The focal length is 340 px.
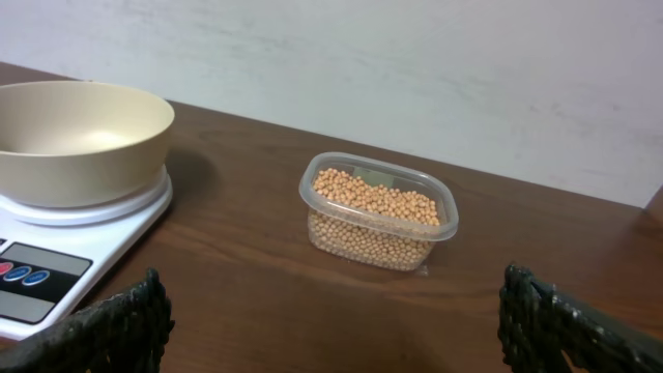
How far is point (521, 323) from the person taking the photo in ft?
0.26

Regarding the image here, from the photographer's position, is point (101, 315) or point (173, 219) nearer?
point (101, 315)

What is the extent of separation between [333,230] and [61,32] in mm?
602

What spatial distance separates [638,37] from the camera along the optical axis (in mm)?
513

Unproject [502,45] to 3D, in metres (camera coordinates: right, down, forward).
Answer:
(0.278, -0.222, 0.531)

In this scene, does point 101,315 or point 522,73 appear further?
point 522,73

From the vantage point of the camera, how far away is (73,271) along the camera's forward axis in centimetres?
25.4

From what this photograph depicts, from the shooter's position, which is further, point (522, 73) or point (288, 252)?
point (522, 73)

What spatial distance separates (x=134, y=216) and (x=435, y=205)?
29.7 centimetres

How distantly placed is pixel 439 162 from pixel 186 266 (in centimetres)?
48.7

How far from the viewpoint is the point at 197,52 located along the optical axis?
1.858ft

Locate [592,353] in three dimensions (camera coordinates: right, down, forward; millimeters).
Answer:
(48, 31, 60)

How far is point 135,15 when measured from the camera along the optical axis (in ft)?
1.78

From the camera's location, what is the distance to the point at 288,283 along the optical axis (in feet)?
1.01

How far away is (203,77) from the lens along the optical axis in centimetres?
58.7

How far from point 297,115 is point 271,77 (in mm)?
80

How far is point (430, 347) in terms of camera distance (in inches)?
10.89

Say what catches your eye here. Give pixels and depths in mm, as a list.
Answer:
- pale wall (415, 62): 554 mm
